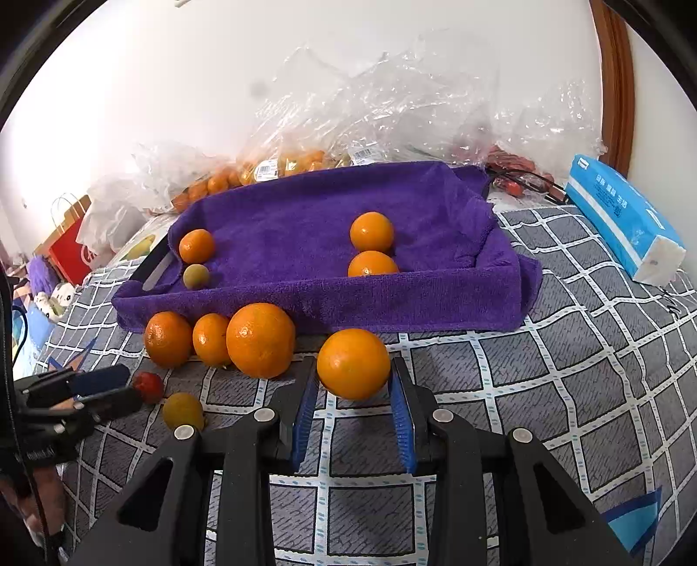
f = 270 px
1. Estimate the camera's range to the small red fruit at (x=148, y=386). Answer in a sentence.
The distance between the lens and the small red fruit at (x=148, y=386) is 135 millimeters.
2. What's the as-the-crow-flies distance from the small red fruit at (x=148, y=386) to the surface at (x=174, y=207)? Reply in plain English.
Straight-line distance, the small red fruit at (x=148, y=386) to the surface at (x=174, y=207): 379 millimeters.
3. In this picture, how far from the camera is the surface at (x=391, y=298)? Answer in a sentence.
From the viewpoint of this photo, the surface at (x=391, y=298) is 147 millimeters away.
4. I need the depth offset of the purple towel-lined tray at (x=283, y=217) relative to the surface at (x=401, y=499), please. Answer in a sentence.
In this image, the purple towel-lined tray at (x=283, y=217) is behind the surface at (x=401, y=499) by roughly 198 millimeters.
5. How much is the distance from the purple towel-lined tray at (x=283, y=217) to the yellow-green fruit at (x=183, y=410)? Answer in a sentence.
From the purple towel-lined tray at (x=283, y=217) to the yellow-green fruit at (x=183, y=410) it is 229 millimeters.
